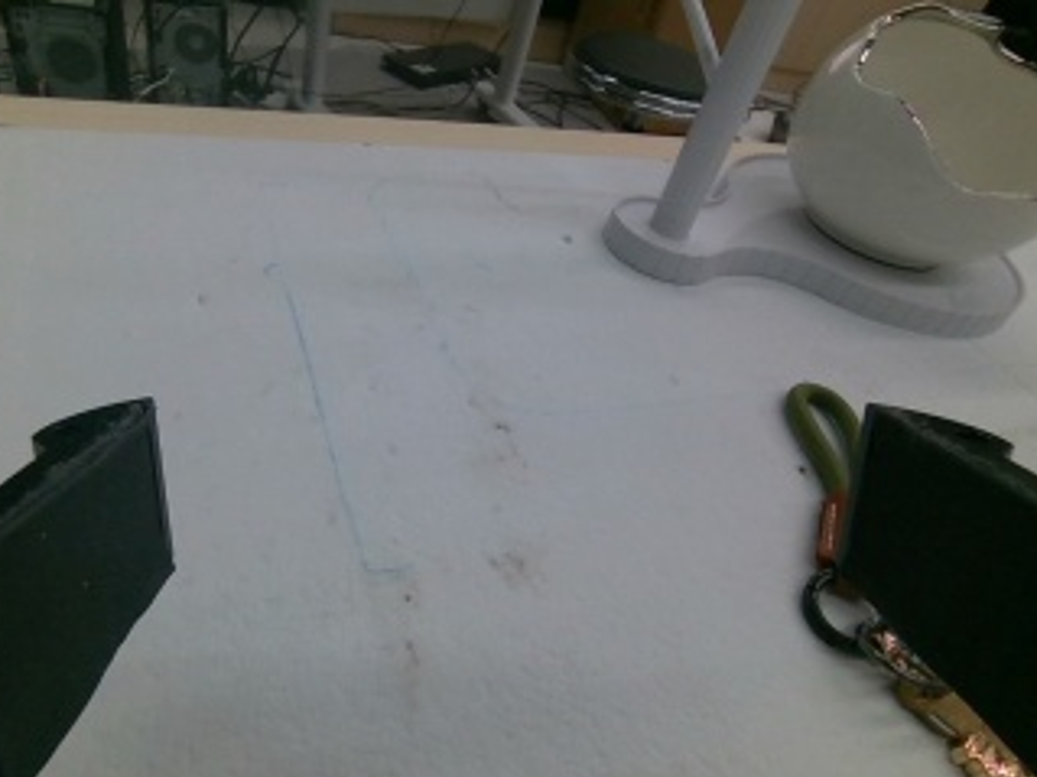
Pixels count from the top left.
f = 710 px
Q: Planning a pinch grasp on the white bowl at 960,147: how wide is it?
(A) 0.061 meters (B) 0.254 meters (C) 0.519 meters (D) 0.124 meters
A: (D)
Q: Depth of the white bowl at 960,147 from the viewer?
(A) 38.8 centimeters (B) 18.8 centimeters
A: (A)
